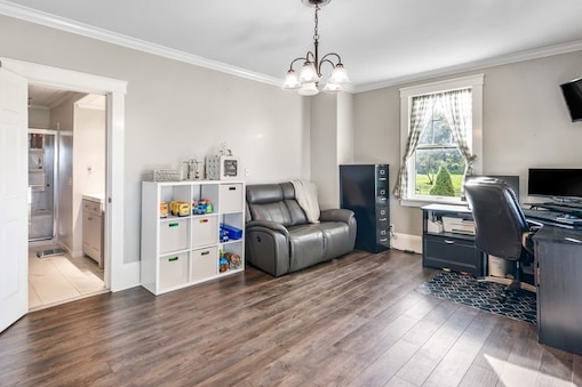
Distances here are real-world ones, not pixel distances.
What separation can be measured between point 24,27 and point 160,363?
2992 millimetres

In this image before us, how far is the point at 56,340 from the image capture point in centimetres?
219

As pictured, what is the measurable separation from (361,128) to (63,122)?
4948mm

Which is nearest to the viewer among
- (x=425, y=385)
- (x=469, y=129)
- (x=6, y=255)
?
(x=425, y=385)

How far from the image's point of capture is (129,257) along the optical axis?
10.9 ft

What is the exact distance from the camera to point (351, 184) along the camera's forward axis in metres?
5.09

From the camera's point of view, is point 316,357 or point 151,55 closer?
point 316,357

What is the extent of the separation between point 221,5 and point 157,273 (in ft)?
8.37

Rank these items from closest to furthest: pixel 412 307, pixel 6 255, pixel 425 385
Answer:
pixel 425 385, pixel 6 255, pixel 412 307

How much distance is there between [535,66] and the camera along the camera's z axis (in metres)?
4.03

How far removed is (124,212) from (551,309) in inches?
149

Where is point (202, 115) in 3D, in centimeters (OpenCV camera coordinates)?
(-112, -98, 395)

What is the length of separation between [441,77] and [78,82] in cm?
455

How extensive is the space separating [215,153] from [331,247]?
1.97 metres

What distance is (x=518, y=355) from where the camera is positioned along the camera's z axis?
2.32 m

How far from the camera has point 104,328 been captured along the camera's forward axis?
2420mm

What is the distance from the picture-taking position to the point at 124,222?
3.26 metres

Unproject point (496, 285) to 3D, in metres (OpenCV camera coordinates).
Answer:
(2.20, 1.00, 3.66)

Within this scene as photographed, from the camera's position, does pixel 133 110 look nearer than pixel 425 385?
No

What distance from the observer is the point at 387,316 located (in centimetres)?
282

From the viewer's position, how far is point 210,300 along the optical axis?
9.95 feet

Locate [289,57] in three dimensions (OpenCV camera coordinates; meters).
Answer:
(-0.03, -1.66, 3.93)

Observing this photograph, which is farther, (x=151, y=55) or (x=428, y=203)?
(x=428, y=203)
